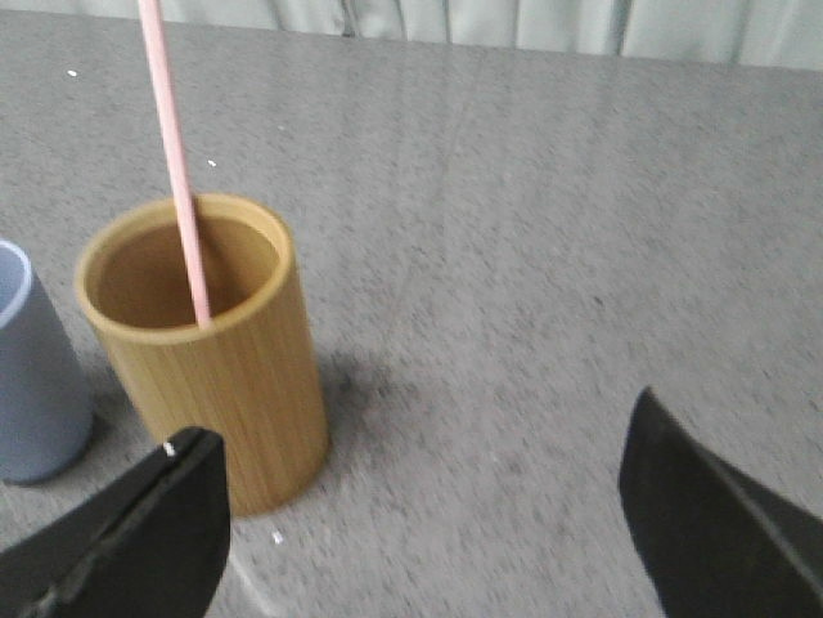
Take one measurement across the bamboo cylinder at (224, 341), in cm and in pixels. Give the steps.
Actual size: about 14.8 cm
Edges: (150, 203), (302, 486)
Size in pixels = sqrt((302 - 150)^2 + (486 - 203)^2) = 321 px
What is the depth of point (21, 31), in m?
0.732
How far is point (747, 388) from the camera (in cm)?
35.3
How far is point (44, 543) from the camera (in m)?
0.077
